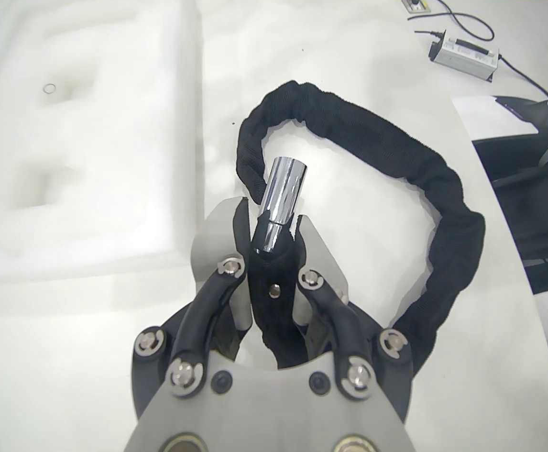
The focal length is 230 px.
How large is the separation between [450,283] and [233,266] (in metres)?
0.139

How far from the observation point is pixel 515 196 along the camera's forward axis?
45.5cm

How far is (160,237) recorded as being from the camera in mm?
137

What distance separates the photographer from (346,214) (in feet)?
0.580

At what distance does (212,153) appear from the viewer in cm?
19.3

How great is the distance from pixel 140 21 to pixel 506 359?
400 mm

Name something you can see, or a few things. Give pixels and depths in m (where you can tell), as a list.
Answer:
- small ring (50,88)
- chrome cylinder (282,199): 0.123 m

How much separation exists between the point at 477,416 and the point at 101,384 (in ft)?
0.818

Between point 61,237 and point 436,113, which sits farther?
point 436,113

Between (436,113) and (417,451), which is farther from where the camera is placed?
(436,113)

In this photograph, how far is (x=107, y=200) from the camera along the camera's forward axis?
0.470 ft

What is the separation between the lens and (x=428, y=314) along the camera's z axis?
13.9cm

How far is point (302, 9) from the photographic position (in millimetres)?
246

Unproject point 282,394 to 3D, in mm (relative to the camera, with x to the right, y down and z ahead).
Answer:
(2, 42, 56)

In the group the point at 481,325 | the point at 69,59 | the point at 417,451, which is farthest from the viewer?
the point at 69,59

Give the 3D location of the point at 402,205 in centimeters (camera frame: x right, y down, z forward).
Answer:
(10.1, -1.6, 17.8)

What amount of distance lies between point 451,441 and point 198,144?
28.1cm

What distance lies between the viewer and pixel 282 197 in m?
0.123
